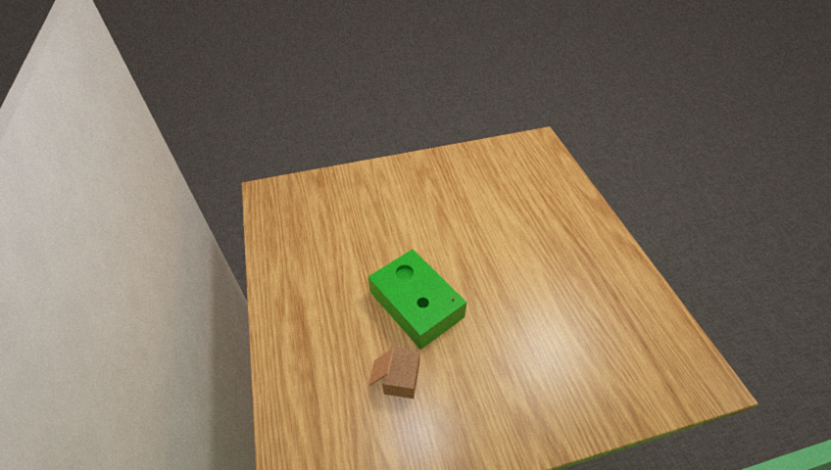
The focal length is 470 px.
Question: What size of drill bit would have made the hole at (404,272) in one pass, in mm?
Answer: 40

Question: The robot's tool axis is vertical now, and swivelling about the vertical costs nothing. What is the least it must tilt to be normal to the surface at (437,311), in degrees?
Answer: 0

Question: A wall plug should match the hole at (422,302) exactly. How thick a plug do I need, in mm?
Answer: 27

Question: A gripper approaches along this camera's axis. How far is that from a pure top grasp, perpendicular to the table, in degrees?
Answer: 40

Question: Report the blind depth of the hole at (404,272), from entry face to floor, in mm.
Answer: 14

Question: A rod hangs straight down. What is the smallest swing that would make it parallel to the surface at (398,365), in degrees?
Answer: 90

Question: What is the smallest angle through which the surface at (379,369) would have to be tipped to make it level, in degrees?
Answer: 59

